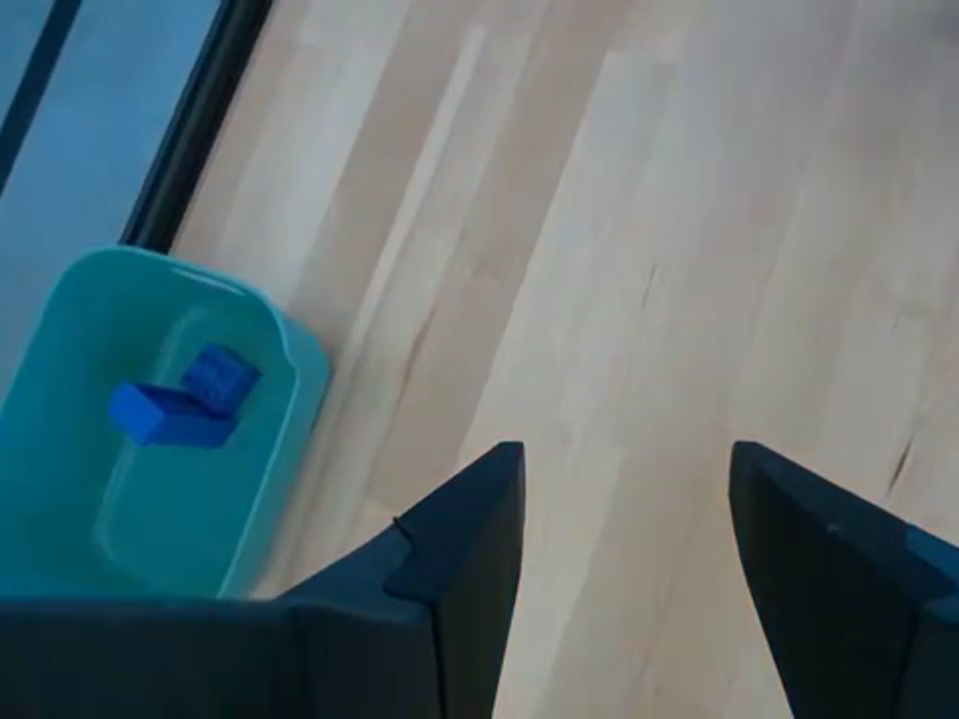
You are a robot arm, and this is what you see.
Question: How far apart are the fingertips and the small blue block @ (158, 412)?
Answer: I estimate 32.8 centimeters.

Question: The teal bin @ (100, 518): nearer than 20 centimeters to the end effector's fingertips?
Answer: Nope

